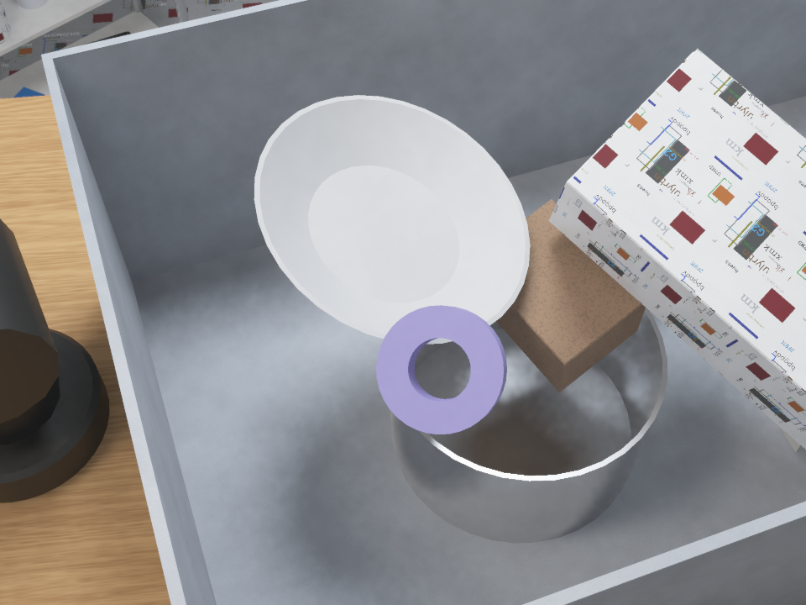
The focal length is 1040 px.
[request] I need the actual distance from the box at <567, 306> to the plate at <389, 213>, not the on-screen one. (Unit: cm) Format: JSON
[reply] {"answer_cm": 11.7}
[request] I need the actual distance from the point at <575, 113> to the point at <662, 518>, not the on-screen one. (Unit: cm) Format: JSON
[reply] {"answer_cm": 31.8}
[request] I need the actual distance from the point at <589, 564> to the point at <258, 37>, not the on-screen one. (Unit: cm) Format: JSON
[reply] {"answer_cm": 38.8}
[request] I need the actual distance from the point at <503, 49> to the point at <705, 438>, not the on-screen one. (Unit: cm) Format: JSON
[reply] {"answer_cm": 30.1}
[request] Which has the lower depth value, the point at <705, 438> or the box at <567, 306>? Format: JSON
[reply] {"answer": "box at <567, 306>"}
